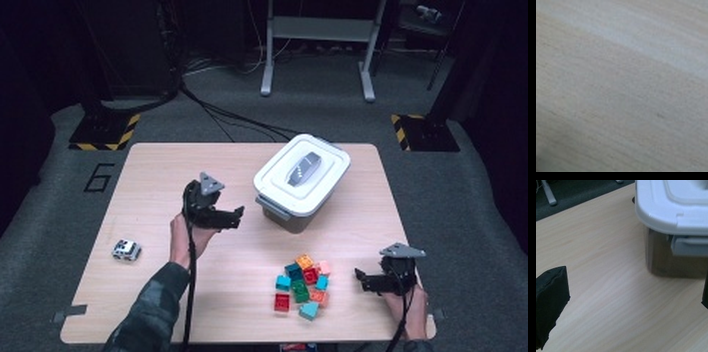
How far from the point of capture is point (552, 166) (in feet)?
0.330

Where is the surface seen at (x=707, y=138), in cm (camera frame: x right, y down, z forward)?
(2.6, 1.6, 10.1)

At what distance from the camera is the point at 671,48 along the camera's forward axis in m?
0.117

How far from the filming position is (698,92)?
10.8 cm

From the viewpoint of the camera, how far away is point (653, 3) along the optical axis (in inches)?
4.97

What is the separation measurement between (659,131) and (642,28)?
40 mm

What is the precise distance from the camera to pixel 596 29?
4.82 inches

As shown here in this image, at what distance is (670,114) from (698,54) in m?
0.025

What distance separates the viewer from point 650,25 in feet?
0.400

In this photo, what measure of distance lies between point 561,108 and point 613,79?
1.9 cm

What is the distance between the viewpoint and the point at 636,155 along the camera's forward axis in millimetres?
100

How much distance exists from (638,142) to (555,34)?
50mm

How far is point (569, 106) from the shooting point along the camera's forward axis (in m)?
0.109

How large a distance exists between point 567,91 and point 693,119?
4.2 centimetres

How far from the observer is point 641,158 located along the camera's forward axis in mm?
100

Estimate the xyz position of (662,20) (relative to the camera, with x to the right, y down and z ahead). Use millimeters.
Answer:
(15, -24, 122)

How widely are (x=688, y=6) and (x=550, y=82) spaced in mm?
58

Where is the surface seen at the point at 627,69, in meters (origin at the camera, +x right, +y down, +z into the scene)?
(0.002, -0.005, 0.114)
